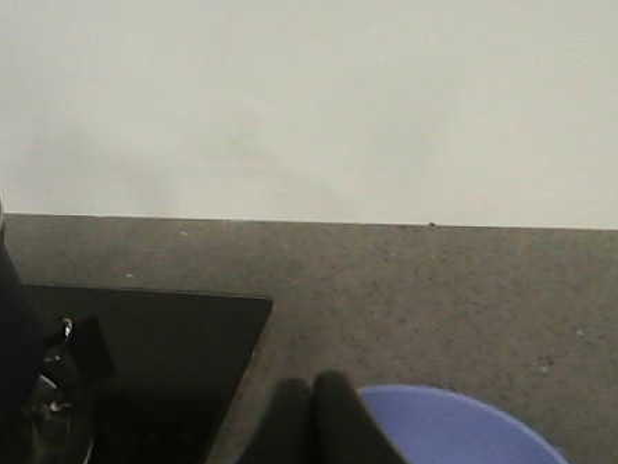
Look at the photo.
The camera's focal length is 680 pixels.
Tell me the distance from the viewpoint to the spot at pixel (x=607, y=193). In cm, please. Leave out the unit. 50.6
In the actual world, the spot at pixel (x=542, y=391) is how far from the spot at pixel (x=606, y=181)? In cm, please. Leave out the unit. 19.2
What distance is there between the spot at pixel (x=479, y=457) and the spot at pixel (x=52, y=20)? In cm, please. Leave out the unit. 43.7
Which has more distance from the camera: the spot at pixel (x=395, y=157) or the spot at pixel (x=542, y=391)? spot at pixel (x=395, y=157)
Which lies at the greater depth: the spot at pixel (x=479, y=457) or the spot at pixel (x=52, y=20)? spot at pixel (x=52, y=20)
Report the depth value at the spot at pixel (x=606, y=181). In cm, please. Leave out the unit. 50.0
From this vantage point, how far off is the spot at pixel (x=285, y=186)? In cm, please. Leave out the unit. 56.3
